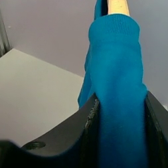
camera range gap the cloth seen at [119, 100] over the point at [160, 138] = 42 millimeters.
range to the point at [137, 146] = 115 millimeters.
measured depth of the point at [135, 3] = 531 millimeters.
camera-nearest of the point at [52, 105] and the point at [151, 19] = The point at [151, 19].
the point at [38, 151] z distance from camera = 73 millimeters.
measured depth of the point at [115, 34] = 142 millimeters.
